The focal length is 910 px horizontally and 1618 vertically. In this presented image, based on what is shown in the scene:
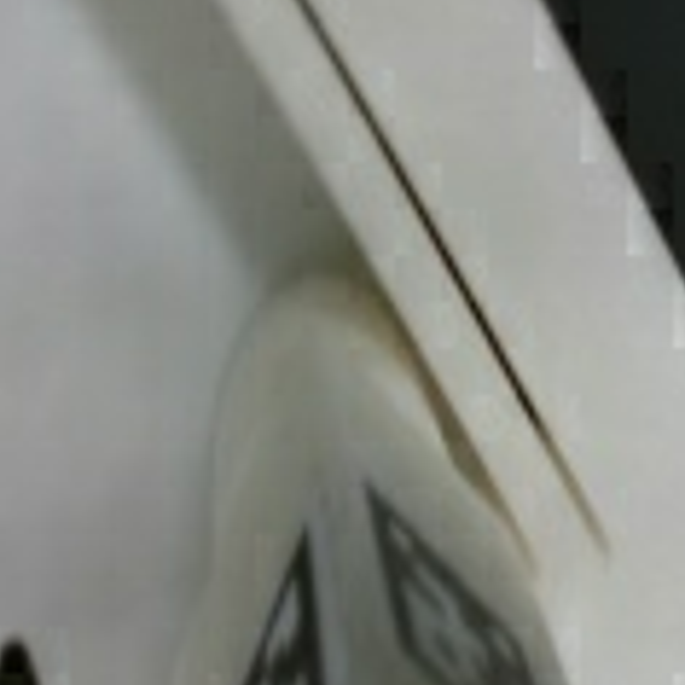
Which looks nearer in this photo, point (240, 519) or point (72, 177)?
point (240, 519)

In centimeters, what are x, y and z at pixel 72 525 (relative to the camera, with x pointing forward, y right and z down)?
(13.8, -4.0, 1.5)

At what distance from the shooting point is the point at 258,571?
0.096m

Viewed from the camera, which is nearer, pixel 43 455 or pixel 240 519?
pixel 240 519

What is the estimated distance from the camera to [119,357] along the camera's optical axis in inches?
5.34

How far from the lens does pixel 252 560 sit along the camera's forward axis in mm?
100

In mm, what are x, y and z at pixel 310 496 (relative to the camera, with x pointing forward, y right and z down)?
(90, -3, 8)

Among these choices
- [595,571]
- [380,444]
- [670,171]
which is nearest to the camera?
[380,444]

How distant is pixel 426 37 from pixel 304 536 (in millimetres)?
40

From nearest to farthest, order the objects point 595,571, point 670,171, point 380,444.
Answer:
point 380,444
point 595,571
point 670,171

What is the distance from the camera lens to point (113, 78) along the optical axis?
0.130 m

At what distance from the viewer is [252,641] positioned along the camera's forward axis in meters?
0.091

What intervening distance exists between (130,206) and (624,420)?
0.071m

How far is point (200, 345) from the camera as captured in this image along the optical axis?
5.39 inches

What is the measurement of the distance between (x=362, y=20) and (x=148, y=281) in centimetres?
4.4

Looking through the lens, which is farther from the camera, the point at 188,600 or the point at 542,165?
the point at 188,600

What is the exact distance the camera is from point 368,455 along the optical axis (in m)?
0.096

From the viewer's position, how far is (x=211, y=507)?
139 mm

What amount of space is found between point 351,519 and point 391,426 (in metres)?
0.025

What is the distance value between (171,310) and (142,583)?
0.024 metres

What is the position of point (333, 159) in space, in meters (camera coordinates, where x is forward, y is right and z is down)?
(0.109, -0.001, -0.012)

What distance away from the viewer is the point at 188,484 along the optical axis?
0.458ft

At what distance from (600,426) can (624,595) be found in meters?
0.014
